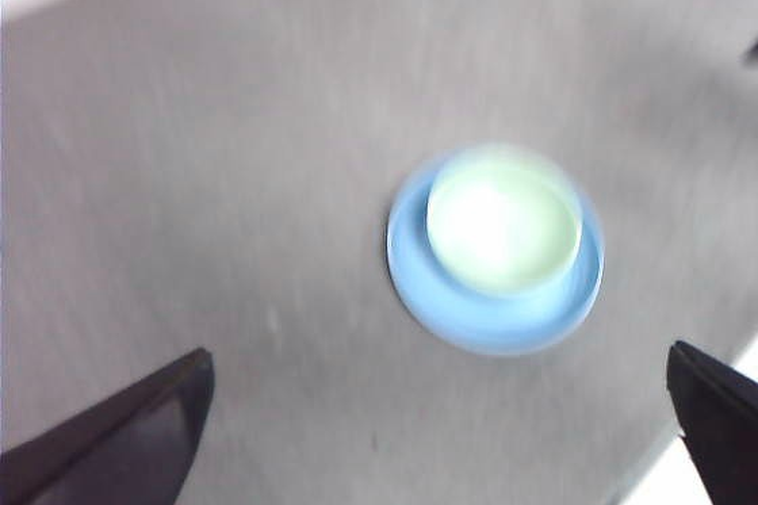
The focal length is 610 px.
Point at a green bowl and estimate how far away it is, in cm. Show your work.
Pixel: (504, 210)
Endpoints: (427, 221), (581, 221)
Size in pixels = 581 - 427 = 154 px
Real size: about 14.2 cm
Depth = focal length * real size / size in pixels = 610 * 14.2 / 154 = 56.2 cm
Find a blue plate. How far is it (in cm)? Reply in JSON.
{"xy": [479, 322], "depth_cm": 54.0}
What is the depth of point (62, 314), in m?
0.521
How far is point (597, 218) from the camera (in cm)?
61.9
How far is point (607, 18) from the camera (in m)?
0.777
